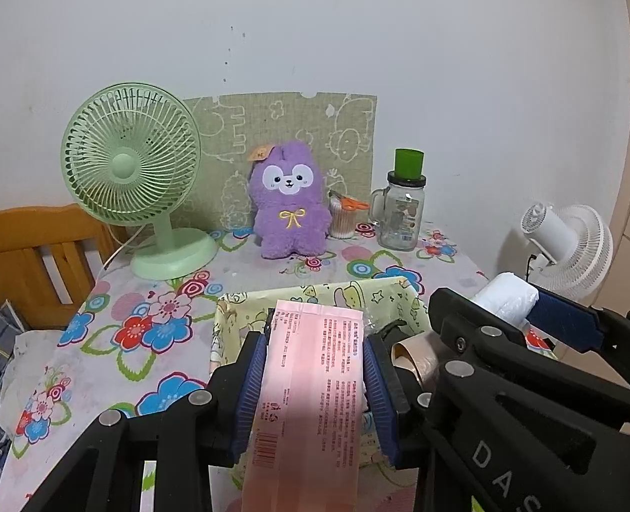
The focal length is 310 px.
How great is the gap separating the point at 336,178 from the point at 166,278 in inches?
15.43

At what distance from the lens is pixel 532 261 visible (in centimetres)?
64.0

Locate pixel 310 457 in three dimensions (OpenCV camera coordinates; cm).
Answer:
(-0.1, 6.6, 8.6)

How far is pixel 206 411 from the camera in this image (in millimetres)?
66

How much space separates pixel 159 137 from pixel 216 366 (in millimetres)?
301

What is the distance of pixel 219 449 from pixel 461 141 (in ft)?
2.446

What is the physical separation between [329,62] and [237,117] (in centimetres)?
21.1

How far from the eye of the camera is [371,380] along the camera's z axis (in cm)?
9.4

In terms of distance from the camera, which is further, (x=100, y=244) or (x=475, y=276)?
(x=100, y=244)

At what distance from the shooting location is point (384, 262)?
0.529 m

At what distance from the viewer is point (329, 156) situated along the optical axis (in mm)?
608

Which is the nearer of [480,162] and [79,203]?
[79,203]

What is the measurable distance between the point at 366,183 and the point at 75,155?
0.554 meters

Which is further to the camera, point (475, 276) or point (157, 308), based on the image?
point (475, 276)

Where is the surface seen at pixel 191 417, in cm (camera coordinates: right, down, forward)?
(-3.0, 3.9, 6.3)

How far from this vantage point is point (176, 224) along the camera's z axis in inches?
24.53

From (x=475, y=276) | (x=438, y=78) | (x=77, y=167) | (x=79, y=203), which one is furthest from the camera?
(x=438, y=78)

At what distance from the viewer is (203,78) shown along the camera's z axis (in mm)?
489

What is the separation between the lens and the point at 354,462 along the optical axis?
85mm

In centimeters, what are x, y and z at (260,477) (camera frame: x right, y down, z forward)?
(-1.8, 7.1, 7.9)

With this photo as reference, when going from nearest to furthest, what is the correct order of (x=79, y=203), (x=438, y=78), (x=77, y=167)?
1. (x=77, y=167)
2. (x=79, y=203)
3. (x=438, y=78)

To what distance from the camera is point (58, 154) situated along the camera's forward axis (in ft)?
1.570

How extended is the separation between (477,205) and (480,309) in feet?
2.401
